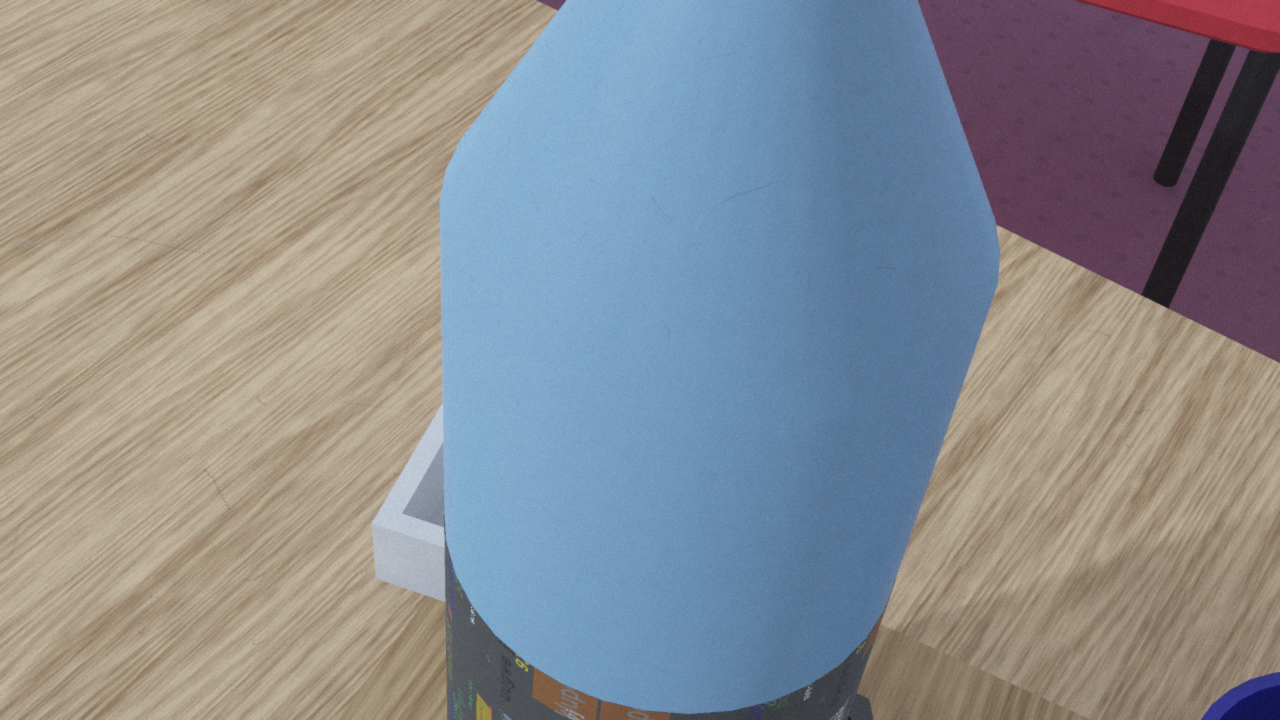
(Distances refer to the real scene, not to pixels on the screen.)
Euclidean pixel [467, 643]–pixel [560, 0] - 1761 millimeters
Euclidean distance pixel [175, 362] to pixel [1107, 219] - 1434 millimeters
pixel [87, 60] z-depth - 630 millimeters
d(pixel [972, 189], pixel [87, 60]) - 493 millimeters
range to pixel [560, 0] - 1979 millimeters
